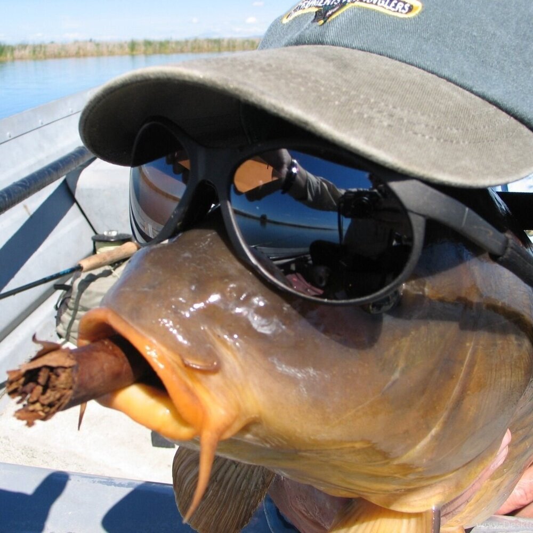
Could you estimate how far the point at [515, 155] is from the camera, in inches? 11.0
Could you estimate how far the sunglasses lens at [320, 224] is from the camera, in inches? 11.3
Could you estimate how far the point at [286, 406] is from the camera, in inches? 11.2
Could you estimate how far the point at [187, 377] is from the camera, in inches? 10.3
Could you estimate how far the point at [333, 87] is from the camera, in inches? 10.6
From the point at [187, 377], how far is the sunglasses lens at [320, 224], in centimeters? 6.6
